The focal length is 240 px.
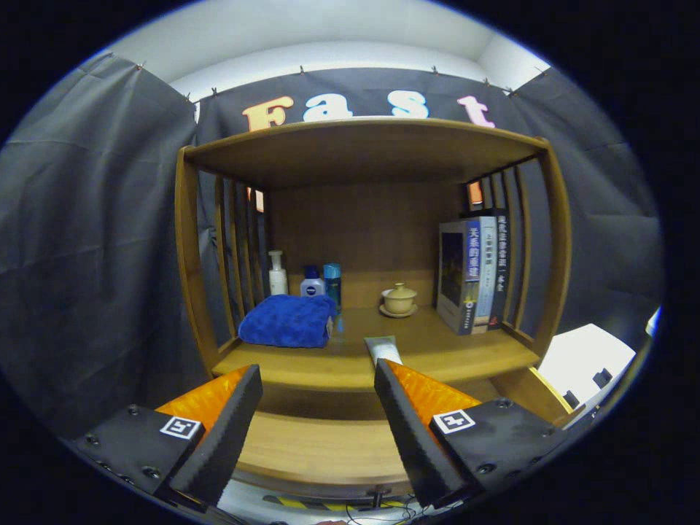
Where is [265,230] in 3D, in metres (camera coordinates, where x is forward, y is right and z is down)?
(0.641, -0.236, -0.108)

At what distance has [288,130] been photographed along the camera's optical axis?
0.268m

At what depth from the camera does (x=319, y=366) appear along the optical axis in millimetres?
359

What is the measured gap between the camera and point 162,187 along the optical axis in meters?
0.641

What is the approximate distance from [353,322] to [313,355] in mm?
182

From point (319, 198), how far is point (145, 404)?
103.3 cm

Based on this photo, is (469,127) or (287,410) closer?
(469,127)

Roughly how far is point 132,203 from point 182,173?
53.7cm

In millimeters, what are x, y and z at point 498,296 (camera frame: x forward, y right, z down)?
(425, 313, 75)

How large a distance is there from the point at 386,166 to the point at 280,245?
385 mm

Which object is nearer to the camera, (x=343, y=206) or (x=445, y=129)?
(x=445, y=129)

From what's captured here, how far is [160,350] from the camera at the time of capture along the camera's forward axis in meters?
0.617

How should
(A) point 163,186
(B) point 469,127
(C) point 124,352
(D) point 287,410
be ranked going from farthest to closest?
(A) point 163,186 > (C) point 124,352 > (D) point 287,410 > (B) point 469,127

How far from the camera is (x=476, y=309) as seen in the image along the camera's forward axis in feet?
1.418

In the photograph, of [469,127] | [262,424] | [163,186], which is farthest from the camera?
[163,186]

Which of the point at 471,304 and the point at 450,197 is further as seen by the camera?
the point at 450,197

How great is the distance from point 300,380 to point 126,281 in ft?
2.256

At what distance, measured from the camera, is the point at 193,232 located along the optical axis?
0.315 metres

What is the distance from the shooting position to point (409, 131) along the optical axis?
289 millimetres

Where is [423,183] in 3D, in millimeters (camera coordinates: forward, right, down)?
(614, 209, -251)

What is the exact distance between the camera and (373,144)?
1.125 ft

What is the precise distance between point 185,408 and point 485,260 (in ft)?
1.619

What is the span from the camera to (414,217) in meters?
0.635
